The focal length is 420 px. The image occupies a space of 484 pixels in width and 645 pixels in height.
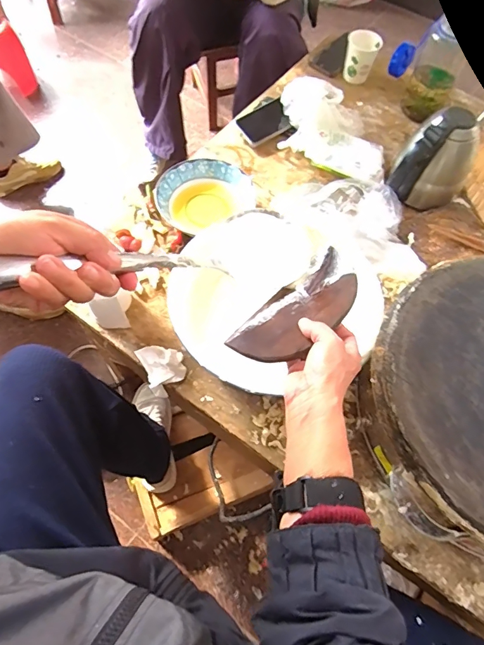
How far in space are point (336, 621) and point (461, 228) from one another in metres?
0.70

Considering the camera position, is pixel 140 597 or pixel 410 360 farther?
pixel 410 360

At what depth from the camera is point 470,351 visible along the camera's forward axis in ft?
1.66

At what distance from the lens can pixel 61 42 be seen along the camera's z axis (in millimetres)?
1752

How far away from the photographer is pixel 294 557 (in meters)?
0.30

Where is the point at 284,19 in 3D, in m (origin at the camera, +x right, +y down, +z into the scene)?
(0.101, -0.718, 1.003)

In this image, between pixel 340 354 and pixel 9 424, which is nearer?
pixel 340 354

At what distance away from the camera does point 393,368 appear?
0.50 m

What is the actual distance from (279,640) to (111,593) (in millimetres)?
117

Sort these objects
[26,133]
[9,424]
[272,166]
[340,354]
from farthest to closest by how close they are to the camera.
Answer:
[26,133] > [272,166] > [9,424] > [340,354]

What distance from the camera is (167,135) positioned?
1.28 meters

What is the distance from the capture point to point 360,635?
25.7 cm

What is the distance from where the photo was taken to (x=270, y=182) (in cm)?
82.2

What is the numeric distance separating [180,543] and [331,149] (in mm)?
888

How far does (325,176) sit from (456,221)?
0.26 meters

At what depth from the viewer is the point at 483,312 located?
1.744ft

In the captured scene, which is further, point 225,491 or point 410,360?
point 225,491

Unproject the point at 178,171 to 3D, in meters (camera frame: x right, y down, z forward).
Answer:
(-0.114, -0.272, 0.763)

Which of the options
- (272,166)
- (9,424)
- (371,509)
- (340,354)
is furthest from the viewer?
(272,166)

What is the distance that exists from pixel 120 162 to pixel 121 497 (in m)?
1.20

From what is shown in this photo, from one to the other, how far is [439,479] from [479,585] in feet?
0.65

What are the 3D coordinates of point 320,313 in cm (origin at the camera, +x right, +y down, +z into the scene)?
(8.4, -1.0, 45.6)

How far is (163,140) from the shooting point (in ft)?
4.22
